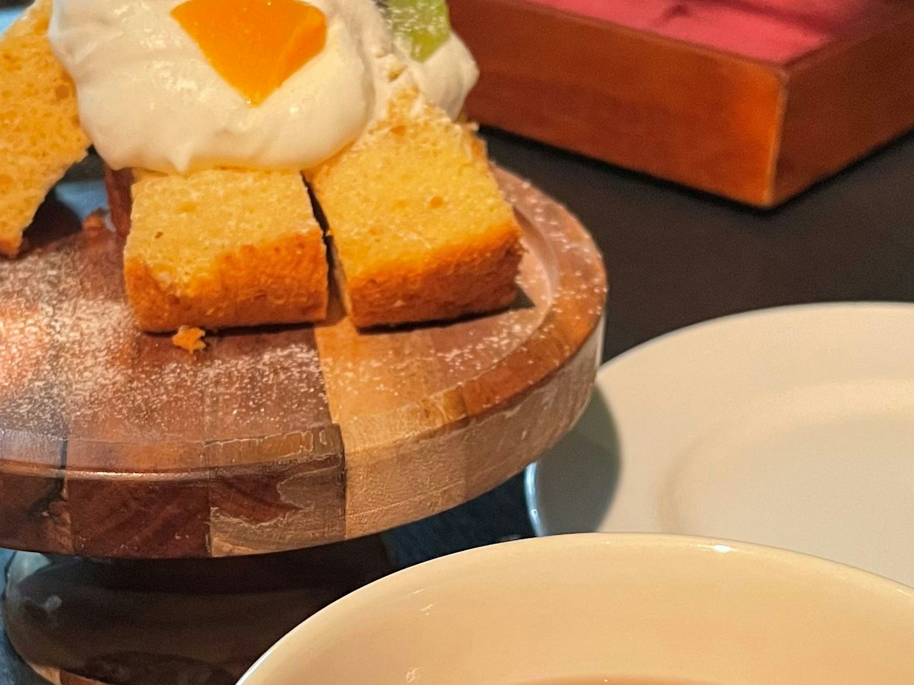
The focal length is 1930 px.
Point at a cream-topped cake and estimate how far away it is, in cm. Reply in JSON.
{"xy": [241, 94], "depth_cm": 46.1}
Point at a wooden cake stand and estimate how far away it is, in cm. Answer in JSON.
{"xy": [141, 425], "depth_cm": 41.4}
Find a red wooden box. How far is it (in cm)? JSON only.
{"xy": [676, 33], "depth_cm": 65.0}
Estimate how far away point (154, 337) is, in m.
0.45
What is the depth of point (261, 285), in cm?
44.7
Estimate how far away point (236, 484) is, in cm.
38.3
